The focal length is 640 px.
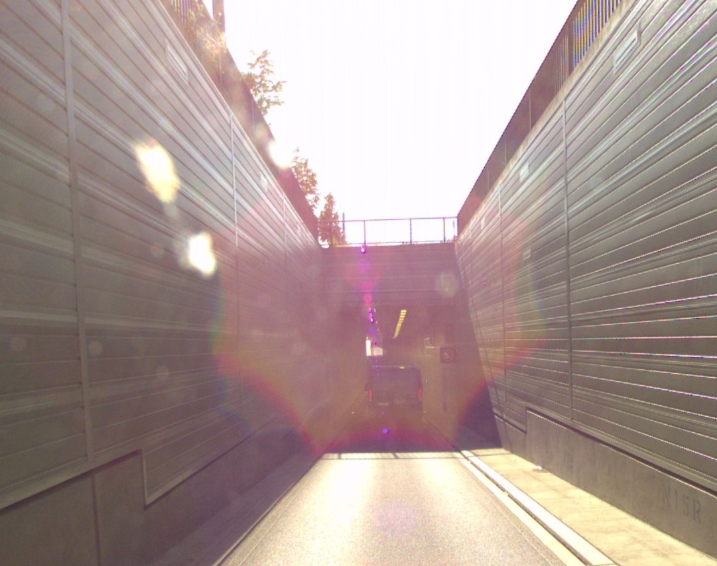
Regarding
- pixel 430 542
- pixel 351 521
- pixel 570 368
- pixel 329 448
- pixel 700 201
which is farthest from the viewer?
pixel 329 448

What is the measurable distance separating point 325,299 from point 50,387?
20.3 meters

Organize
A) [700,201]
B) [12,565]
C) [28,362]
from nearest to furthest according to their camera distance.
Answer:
[12,565], [28,362], [700,201]

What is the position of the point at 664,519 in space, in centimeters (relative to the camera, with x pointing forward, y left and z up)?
(603, -305, -232)

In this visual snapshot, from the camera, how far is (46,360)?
13.2 ft

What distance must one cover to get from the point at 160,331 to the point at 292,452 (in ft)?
27.6

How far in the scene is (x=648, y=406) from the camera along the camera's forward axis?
21.4ft

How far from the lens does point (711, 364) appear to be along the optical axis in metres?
5.26

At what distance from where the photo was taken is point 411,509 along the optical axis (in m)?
7.72

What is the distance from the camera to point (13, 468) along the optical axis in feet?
11.7

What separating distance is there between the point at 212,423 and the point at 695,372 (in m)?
5.32

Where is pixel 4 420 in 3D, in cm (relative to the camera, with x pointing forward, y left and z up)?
(357, 198, -77)

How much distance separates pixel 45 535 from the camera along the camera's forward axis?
3.81 meters

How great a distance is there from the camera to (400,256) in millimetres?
24742

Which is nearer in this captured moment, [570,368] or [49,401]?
[49,401]

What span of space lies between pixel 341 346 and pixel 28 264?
27.7 m

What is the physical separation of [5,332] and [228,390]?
5147 mm

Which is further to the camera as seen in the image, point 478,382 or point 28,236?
point 478,382

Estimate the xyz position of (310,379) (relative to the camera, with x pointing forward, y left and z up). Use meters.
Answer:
(18.15, 1.35, -2.77)

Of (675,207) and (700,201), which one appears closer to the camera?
(700,201)

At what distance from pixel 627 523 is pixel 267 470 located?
21.3ft

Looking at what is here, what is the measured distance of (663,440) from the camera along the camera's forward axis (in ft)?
20.0

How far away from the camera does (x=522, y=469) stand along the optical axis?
10749 millimetres
